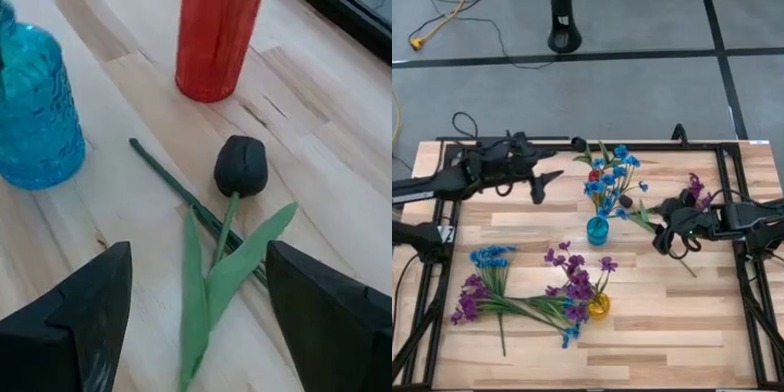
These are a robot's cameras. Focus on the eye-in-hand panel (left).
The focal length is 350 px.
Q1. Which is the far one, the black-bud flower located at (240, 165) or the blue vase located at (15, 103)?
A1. The black-bud flower is further.

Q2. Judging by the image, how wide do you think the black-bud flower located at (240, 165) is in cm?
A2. Roughly 3.3 centimeters.

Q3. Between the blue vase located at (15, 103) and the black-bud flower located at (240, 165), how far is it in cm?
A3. The distance is about 13.3 centimeters.

